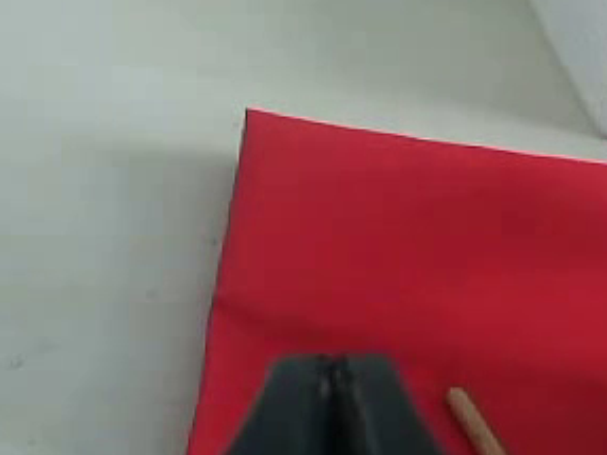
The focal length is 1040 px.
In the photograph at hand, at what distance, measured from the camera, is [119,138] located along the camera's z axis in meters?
0.44

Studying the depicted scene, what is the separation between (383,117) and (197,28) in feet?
0.36

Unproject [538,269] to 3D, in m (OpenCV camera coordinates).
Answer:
(0.089, 0.016, 0.393)

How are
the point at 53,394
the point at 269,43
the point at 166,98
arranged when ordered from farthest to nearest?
the point at 269,43 > the point at 166,98 > the point at 53,394

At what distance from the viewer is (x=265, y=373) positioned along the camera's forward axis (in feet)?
1.10

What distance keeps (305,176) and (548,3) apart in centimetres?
23.2

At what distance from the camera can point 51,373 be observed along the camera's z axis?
341 millimetres

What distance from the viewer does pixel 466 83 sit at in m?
0.51

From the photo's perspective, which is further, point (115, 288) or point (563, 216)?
point (563, 216)

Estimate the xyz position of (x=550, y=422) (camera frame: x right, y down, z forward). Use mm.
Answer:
(81, 64, 346)

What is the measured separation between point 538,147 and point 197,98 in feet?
0.52

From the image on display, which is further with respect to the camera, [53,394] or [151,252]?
[151,252]

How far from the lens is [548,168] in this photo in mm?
428

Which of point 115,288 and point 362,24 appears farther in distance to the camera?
point 362,24

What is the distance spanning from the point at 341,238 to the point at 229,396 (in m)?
0.09

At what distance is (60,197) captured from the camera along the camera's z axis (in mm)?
407

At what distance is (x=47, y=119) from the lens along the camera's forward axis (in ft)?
1.46

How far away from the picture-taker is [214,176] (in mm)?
429

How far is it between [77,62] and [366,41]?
14.8cm

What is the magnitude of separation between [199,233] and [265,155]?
0.129 ft

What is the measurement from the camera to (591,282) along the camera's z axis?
394 mm

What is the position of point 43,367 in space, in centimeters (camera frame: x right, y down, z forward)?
(-8.4, 4.5, 34.2)

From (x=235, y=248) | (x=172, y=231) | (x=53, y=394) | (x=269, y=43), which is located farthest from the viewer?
(x=269, y=43)
